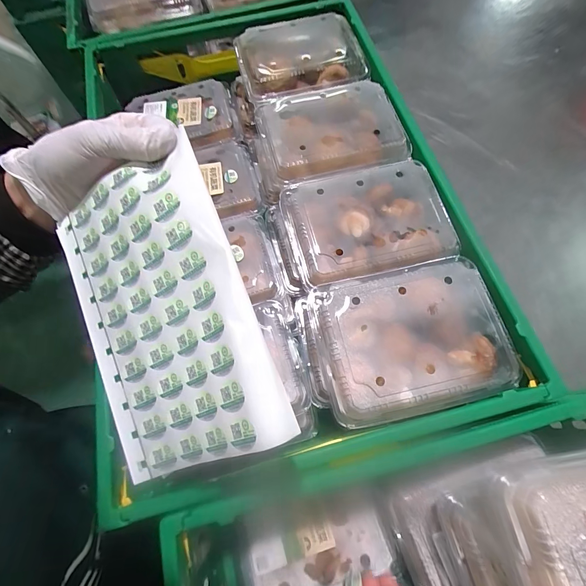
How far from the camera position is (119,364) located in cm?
23.3

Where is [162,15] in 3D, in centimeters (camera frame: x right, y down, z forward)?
(-21.0, -44.5, 51.2)

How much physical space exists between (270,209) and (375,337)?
0.239 metres

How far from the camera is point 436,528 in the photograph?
0.945 feet

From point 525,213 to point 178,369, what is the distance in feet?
2.186

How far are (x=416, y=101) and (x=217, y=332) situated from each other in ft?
2.332

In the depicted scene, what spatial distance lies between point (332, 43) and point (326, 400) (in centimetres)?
49.6

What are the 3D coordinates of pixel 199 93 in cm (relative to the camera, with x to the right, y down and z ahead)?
(-15.0, -32.1, 51.4)

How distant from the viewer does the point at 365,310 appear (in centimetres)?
29.1

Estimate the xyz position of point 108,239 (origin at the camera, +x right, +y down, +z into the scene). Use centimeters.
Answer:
(-13.6, -4.0, 23.5)

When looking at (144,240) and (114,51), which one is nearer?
(144,240)

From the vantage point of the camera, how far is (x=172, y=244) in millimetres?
206

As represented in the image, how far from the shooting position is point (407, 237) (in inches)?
12.78

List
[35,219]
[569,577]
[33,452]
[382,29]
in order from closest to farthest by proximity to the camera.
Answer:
[569,577]
[33,452]
[35,219]
[382,29]

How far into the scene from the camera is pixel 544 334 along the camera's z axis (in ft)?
1.641

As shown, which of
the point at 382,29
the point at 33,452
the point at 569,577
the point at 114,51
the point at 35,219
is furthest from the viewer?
the point at 382,29

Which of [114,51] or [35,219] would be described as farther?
[114,51]

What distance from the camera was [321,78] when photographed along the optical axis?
437 millimetres

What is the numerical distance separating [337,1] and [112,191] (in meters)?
0.477

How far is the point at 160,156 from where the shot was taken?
218 millimetres

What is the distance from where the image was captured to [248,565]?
0.339 m

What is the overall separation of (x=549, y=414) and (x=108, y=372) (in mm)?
351

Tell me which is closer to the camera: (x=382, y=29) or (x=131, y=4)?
(x=131, y=4)
